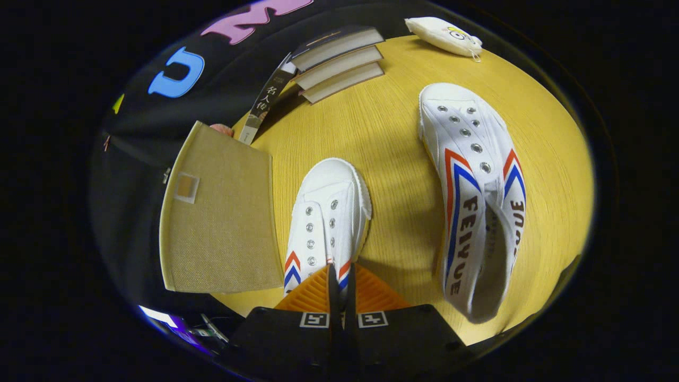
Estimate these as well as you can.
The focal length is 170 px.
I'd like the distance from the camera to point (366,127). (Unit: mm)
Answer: It's 225 mm away.
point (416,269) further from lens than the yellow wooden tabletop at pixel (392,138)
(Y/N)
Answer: N.
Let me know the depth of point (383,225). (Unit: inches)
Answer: It's about 7 in away.
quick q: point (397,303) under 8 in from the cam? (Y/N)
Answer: Y.
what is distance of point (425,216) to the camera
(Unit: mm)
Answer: 157 mm or so.
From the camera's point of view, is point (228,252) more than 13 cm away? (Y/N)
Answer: Y.
